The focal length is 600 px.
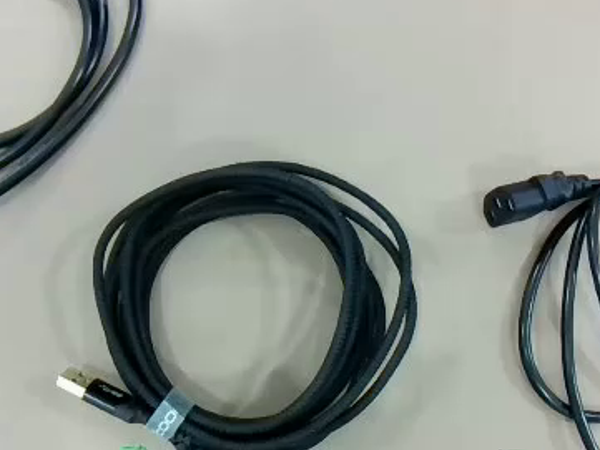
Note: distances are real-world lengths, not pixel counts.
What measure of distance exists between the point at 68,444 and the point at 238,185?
131 millimetres

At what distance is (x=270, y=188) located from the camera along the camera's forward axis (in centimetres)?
25.4

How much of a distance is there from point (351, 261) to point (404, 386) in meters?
0.06

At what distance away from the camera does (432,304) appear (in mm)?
267

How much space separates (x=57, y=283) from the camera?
0.801ft

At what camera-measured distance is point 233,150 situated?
27.0 cm

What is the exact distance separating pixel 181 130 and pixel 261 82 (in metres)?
0.04

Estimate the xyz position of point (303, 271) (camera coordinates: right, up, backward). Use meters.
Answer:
(0.001, -0.020, -0.261)

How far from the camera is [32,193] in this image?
9.92 inches

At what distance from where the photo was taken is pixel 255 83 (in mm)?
280

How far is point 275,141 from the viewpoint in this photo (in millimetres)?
274

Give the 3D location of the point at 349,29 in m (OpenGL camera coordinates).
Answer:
(0.025, 0.100, -0.295)

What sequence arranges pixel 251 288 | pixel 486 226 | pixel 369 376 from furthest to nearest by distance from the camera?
pixel 486 226, pixel 251 288, pixel 369 376

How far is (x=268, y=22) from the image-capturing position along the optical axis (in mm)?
289

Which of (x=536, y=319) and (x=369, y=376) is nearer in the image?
(x=369, y=376)

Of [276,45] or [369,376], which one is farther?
[276,45]

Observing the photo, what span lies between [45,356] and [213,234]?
89mm

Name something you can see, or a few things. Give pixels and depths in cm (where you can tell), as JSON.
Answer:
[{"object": "thick coil", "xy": [170, 417], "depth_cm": 21.6}, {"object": "angled-plug cord", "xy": [539, 198]}]
